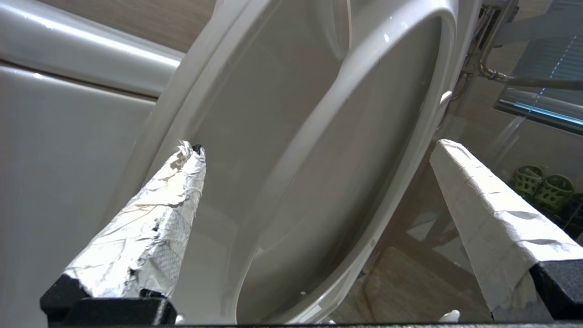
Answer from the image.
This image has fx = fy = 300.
(1) Where along the depth axis is the point at (93, 196), counting from the camera?
1. 18.3 cm
2. 8.6 cm
Solution: 1
(2) how far away is the point at (32, 21) from the camera in this shot
1. 29.4 cm
2. 16.5 cm
Solution: 2
(3) What is the distance between the camera and the point at (23, 93)?
1. 3.5 cm
2. 16.5 cm
3. 7.6 cm
Solution: 2
(4) Can you estimate how far the point at (17, 78) is from the point at (105, 154)?
1. 24.4 cm
2. 11.9 cm
3. 50.1 cm
4. 5.8 cm
Solution: 4
